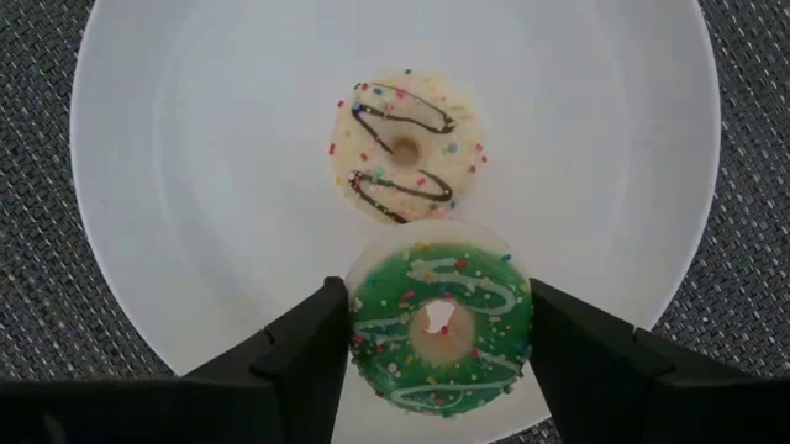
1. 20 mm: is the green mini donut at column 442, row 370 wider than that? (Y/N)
Y
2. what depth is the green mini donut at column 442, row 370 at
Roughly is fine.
around 9 cm
